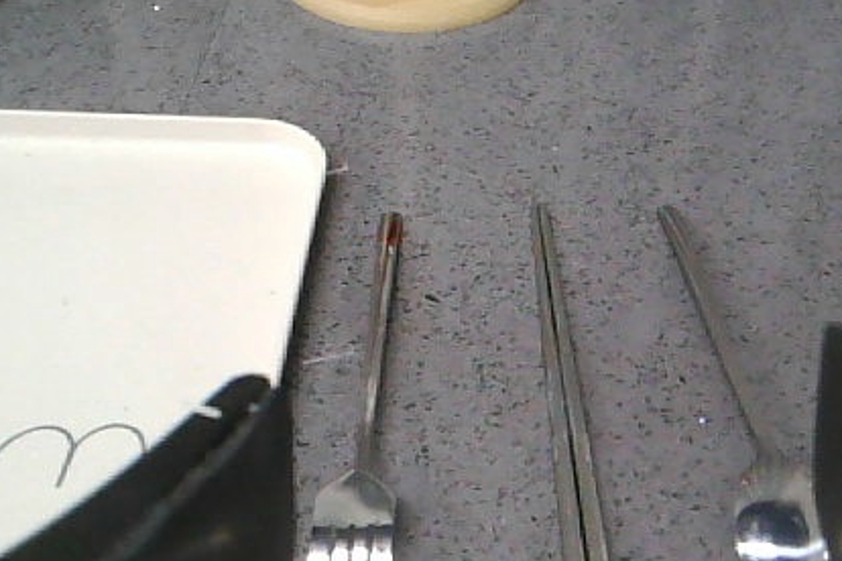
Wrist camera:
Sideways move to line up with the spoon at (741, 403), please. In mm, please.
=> Right by 66 mm
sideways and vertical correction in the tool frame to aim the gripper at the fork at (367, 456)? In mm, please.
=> Left by 61 mm, then down by 133 mm
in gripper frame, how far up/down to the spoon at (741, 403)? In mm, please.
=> Down by 130 mm
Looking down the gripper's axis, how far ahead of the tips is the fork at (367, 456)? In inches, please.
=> About 6.9 in
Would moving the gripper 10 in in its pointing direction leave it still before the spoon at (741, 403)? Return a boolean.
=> False
